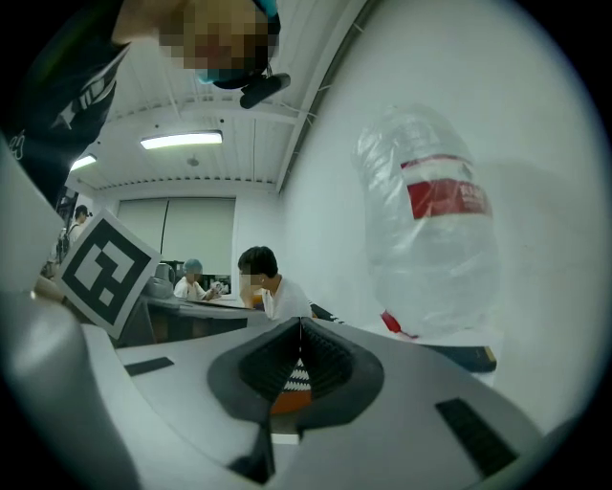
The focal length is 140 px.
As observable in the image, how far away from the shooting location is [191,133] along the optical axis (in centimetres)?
119.1

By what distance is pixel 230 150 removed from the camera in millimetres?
2050

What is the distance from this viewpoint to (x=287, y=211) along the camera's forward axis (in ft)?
8.336

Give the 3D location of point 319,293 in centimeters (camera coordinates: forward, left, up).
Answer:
(115.3, -11.1, -38.8)

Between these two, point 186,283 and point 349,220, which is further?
point 186,283

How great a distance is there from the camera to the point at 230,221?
296.8 centimetres

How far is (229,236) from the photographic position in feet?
9.504

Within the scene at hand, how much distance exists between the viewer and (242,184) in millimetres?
2986

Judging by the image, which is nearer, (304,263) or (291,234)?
(304,263)

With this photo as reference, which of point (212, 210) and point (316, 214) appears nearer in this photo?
point (316, 214)

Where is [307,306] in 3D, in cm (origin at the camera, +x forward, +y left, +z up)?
(75.6, -0.5, -33.2)

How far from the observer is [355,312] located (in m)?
0.725

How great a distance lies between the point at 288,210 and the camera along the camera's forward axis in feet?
8.185

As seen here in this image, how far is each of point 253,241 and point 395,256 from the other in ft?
9.447

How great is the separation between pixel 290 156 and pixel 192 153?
178.6 centimetres

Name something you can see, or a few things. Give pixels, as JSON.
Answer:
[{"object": "clear plastic bottle", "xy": [430, 230]}]

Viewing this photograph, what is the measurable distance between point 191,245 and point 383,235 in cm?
353.1

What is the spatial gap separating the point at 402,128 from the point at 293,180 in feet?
7.843
